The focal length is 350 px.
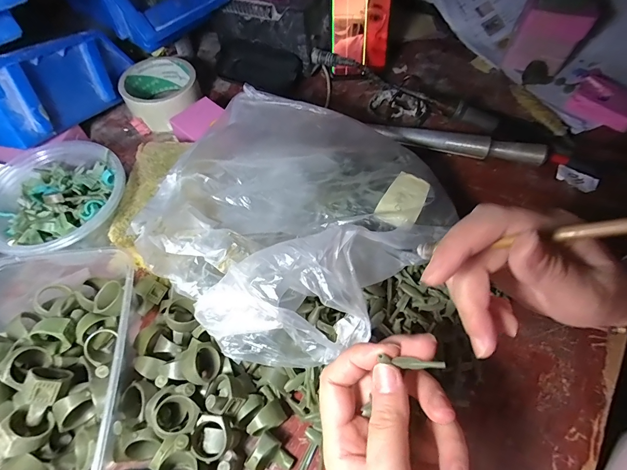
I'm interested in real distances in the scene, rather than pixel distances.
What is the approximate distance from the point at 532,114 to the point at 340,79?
0.244 metres

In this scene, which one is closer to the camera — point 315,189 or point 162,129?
point 315,189

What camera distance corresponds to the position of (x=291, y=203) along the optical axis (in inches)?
11.22

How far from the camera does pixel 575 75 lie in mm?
469

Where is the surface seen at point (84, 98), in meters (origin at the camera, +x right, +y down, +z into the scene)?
(-0.253, -0.151, 0.384)

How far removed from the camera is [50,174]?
0.308 meters

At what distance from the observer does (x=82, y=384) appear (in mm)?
234

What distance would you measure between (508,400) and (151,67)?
0.507 meters

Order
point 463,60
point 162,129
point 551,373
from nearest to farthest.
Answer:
point 551,373
point 162,129
point 463,60

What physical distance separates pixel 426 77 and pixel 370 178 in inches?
10.14

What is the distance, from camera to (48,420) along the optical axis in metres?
0.220

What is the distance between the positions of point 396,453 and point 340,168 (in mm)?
212

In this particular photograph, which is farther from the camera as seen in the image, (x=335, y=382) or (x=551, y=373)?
(x=551, y=373)

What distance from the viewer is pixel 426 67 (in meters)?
0.478

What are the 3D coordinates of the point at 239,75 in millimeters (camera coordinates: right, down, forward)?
(-97, -209, 456)

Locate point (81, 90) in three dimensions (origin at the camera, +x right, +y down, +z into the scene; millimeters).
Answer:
(-253, -158, 380)

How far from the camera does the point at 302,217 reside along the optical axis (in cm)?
28.6

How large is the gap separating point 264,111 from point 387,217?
0.148 m

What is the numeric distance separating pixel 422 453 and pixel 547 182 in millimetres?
318

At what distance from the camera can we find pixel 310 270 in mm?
224

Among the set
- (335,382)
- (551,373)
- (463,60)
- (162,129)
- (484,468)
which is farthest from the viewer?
(463,60)

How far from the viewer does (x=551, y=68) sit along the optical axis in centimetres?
46.2

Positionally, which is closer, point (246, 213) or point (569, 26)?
point (246, 213)
